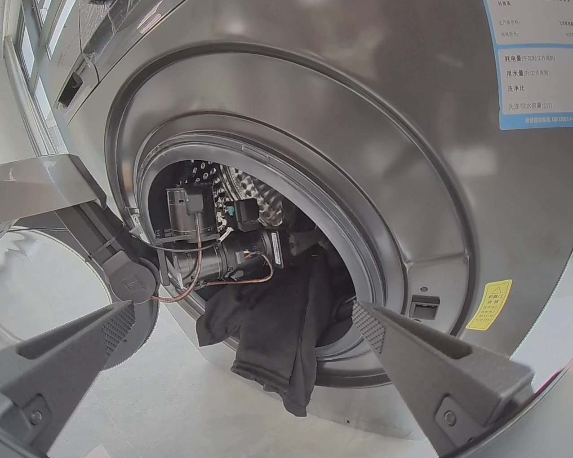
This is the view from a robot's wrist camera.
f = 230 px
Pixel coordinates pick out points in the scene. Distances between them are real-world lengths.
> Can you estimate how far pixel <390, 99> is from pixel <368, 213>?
Approx. 73 mm.
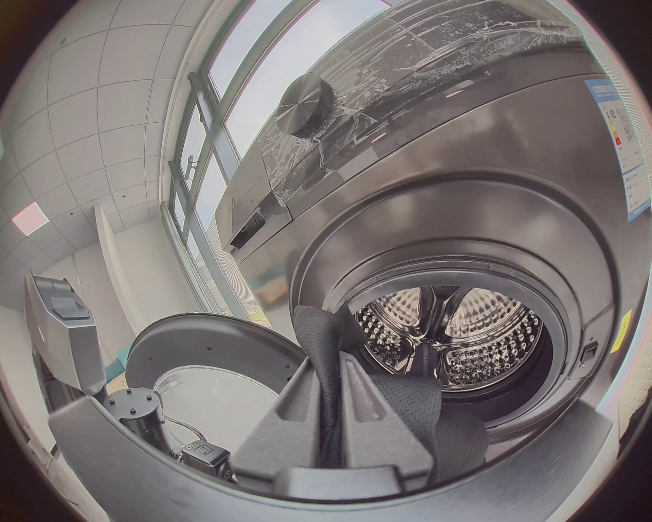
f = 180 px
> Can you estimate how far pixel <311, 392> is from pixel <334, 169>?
Approx. 152 mm.
